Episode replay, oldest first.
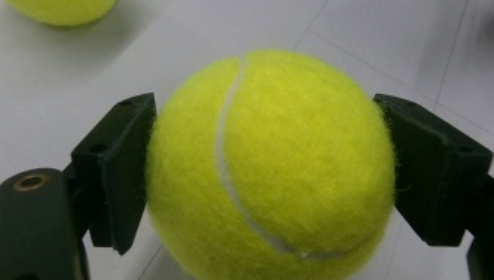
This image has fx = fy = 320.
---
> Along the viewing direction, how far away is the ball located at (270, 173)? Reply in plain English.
2.8 inches or so.
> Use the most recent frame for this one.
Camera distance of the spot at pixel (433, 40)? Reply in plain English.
Depth: 8.9 inches.
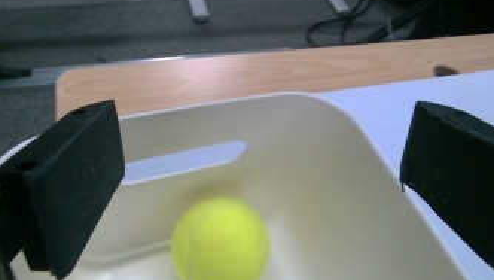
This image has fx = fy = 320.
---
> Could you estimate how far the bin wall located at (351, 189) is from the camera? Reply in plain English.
Roughly 7.9 inches from the viewpoint.
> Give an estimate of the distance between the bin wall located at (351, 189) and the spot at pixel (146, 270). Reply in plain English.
Around 6.5 inches.
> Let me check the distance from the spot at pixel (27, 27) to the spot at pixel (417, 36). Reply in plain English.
Estimated: 67.5 inches.
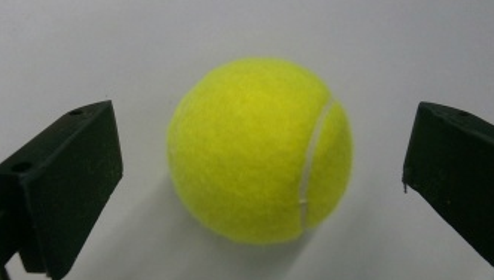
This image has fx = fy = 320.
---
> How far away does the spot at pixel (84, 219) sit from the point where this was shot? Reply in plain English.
The depth is 3.0 inches.
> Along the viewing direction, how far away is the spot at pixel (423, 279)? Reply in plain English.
Its depth is about 5.7 inches.
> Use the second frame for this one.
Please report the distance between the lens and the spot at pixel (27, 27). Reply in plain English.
49.5 inches.
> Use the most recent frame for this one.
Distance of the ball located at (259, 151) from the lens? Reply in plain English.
It's 3.5 inches away.
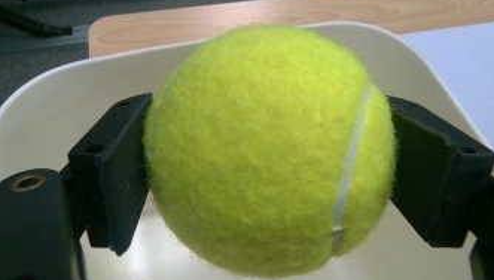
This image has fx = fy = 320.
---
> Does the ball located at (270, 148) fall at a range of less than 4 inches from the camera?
yes
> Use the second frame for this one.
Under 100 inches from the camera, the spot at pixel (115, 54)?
yes
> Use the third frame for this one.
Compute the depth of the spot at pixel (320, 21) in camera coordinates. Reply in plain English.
Close to 7.6 inches.
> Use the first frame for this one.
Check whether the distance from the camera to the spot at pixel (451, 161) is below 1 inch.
no
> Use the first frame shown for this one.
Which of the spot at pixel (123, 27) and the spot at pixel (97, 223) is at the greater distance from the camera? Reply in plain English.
The spot at pixel (123, 27) is farther.
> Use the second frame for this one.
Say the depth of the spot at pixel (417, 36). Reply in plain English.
That's 61.2 inches.
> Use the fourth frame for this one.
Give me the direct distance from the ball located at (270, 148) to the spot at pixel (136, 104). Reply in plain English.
Roughly 1.9 inches in a straight line.
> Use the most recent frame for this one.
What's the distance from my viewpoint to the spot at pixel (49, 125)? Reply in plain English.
Roughly 5.3 inches from the viewpoint.
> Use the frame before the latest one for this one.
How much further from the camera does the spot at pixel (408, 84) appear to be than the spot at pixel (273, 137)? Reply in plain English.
The gap is 3.9 inches.
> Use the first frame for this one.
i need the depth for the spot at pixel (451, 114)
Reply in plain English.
Looks like 7.8 inches.
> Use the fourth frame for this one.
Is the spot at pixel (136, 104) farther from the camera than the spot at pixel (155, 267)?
no
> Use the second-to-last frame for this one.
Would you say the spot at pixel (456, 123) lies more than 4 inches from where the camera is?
no
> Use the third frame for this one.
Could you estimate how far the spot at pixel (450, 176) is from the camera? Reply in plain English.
It's roughly 3.1 inches from the lens.
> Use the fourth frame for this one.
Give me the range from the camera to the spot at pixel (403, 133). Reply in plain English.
It's 3.6 inches away.
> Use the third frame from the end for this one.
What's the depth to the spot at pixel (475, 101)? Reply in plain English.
Maybe 17.6 inches.
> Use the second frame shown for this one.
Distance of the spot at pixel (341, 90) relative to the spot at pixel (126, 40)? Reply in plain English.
About 44.3 inches, straight-line.
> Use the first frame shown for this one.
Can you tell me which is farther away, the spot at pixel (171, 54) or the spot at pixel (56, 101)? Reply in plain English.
Probably the spot at pixel (171, 54).
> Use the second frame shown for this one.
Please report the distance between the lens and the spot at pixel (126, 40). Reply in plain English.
Roughly 51.7 inches.
